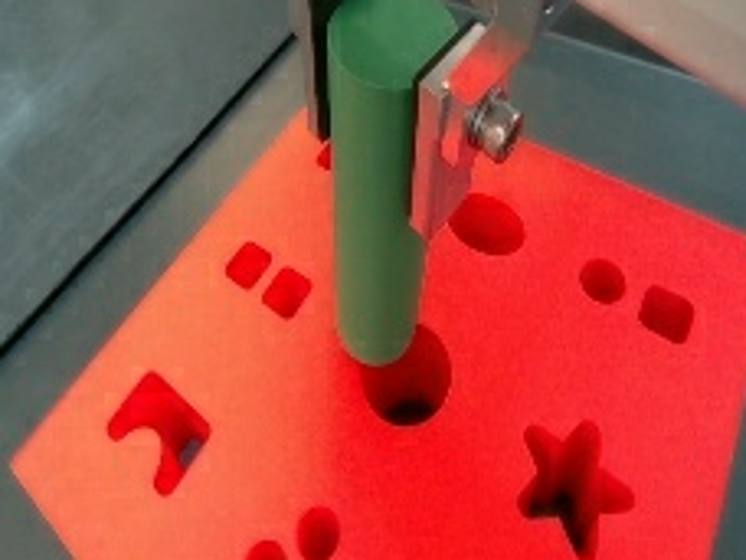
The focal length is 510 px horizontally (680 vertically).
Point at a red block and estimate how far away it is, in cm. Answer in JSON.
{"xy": [479, 532], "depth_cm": 16.8}
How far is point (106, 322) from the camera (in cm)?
29.3
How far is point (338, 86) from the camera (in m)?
0.121
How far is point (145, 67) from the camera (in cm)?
35.2
